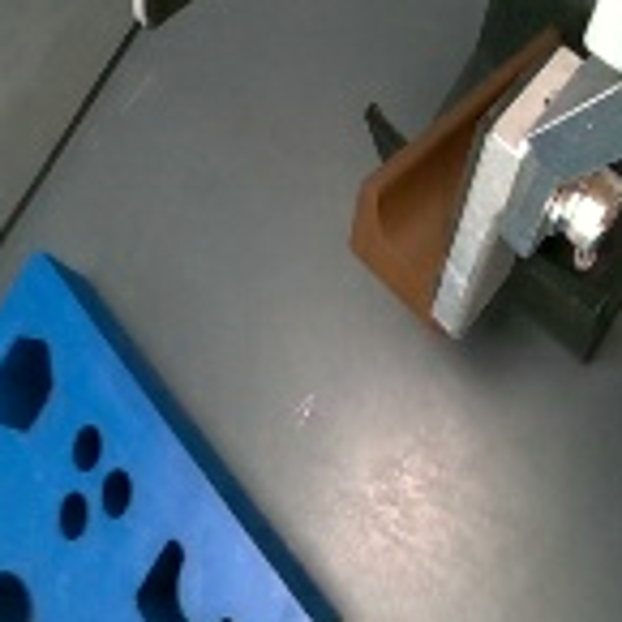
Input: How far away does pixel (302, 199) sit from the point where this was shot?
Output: 0.398 meters
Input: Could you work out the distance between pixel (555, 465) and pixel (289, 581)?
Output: 0.133 meters
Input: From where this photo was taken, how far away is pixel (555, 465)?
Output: 0.332 meters
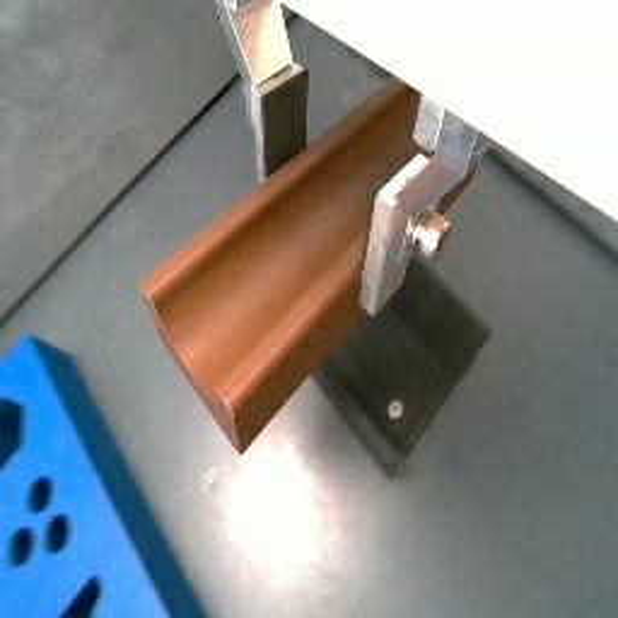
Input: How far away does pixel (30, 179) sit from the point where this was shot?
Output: 0.352 meters
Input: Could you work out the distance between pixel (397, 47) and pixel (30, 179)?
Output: 0.390 meters
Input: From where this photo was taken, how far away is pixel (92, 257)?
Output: 0.379 meters
